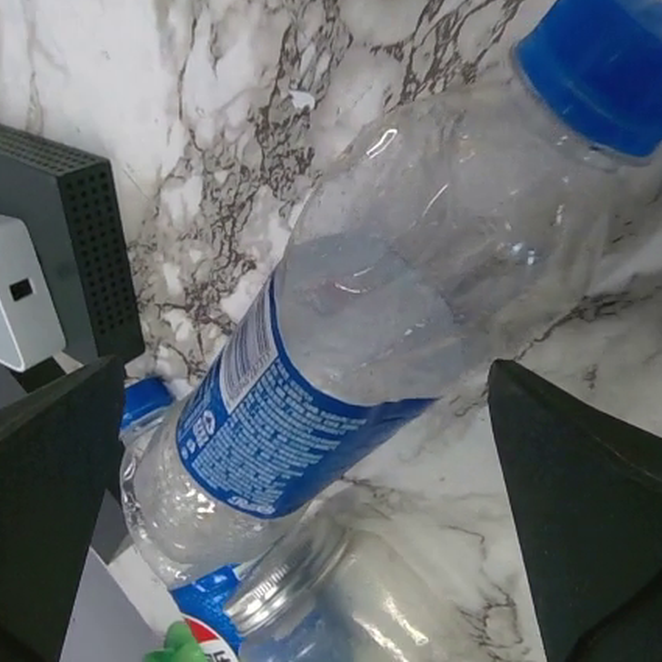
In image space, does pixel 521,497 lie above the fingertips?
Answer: no
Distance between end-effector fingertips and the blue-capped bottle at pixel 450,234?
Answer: 5.6 centimetres
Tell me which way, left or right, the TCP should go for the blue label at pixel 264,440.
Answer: left
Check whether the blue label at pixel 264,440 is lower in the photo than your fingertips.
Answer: yes
